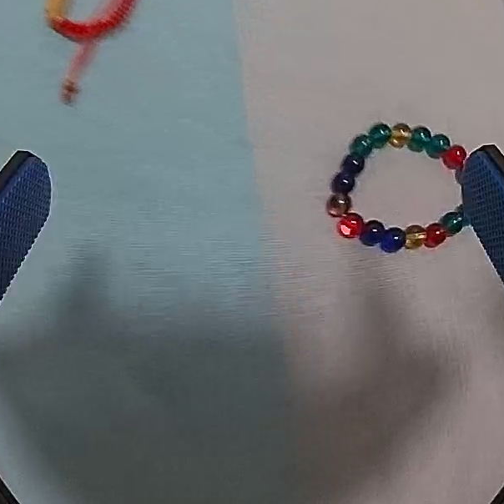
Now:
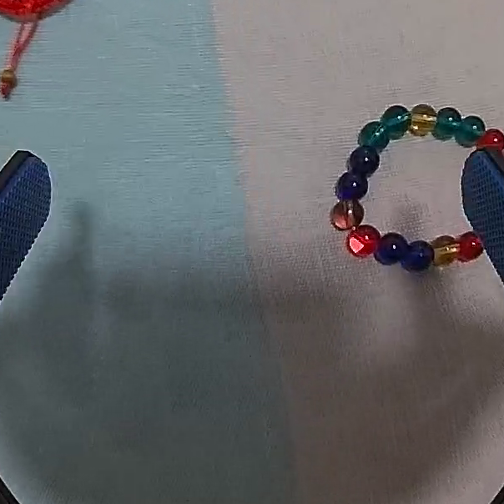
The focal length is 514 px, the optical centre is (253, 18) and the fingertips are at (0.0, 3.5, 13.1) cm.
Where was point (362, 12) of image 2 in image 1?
[356, 48]
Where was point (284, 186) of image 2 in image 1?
[289, 182]
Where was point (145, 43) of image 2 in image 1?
[184, 66]
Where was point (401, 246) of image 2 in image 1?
[380, 231]
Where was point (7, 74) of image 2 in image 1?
[71, 86]
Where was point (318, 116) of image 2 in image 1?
[317, 128]
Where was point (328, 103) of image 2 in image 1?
[326, 118]
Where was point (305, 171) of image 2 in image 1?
[306, 171]
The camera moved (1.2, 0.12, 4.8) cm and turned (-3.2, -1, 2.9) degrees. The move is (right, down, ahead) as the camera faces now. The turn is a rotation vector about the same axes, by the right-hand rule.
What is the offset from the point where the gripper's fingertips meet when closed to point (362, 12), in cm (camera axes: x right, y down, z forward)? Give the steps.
Same point in image 1: (356, 48)
Lens distortion: small
Corrected for the turn = (356, 48) rotated by (3.2, 1, -2.9) degrees = (366, 14)
Parallax in x = 366 - 362 = 4 px, too small to triangulate
Depth ≈ 18.9 cm
Right of the camera = (x - centre x) × depth / focal length = (362 - 253) × 18.9 / 514 = 4.0 cm
Down from the camera = (y - centre y) × depth / focal length = (12 - 18) × 18.9 / 514 = -0.2 cm
Offset = (right, down, depth) - fingertips = (4.0, -0.2, 18.9) - (0.0, 3.5, 13.1) = (4.0, -3.7, 5.8) cm
If I closed now, would that point be between the fingertips? no
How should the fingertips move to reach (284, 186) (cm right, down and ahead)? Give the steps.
Same point in image 1: (289, 182)
Lens distortion: small
Corrected for the turn = (289, 182) rotated by (3.2, 1, -2.9) degrees = (305, 149)
Parallax in y = 149 - 186 = -37 px
Pixels from centre = 149 - 18 = 131 px
Depth = (focal length × move down - pixels from centre × move ahead) / parallax = (514 × 0.12 - 131 × 4.8) / (-37) = (61.68 - 628.8) / (-37) = -567.12 / (-37) = 15.3 cm
Right of the camera ≈ 1.0 cm
Down from the camera ≈ 5.2 cm
Offset = (right, down, depth) - fingertips = (1.0, 5.2, 15.3) - (0.0, 3.5, 13.1) = (1.0, 1.7, 2.2) cm
If I closed now, would that point be between the fingertips? no
